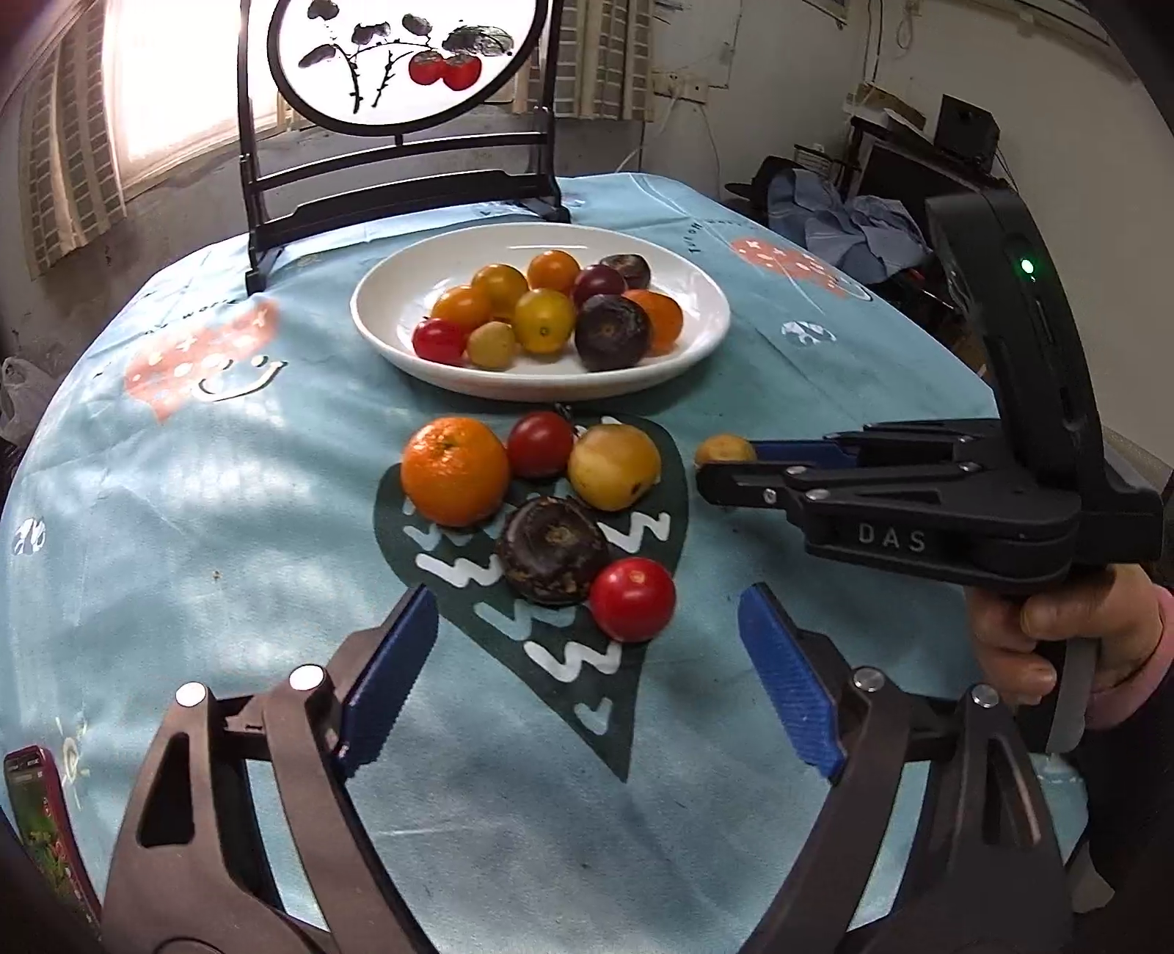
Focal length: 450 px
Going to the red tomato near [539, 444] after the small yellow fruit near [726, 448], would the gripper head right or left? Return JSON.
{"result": "left"}
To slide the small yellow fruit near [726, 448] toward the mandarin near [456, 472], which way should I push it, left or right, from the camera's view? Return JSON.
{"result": "left"}
